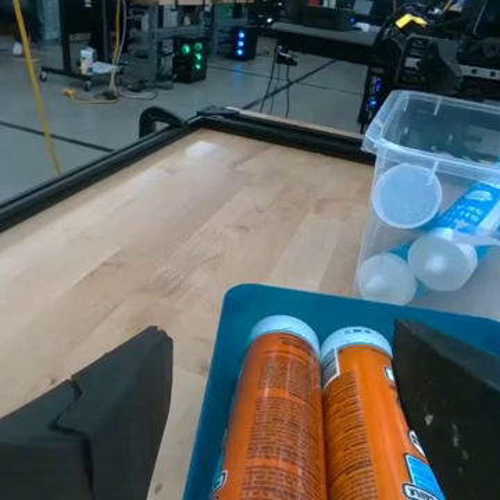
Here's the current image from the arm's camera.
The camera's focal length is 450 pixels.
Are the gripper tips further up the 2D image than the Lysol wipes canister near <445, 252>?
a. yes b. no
b. no

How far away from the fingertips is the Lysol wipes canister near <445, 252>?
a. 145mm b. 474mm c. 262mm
c. 262mm

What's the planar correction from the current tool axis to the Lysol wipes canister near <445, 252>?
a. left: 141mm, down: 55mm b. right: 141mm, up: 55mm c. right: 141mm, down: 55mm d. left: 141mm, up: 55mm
c. right: 141mm, down: 55mm

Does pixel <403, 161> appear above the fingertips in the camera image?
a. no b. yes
b. yes

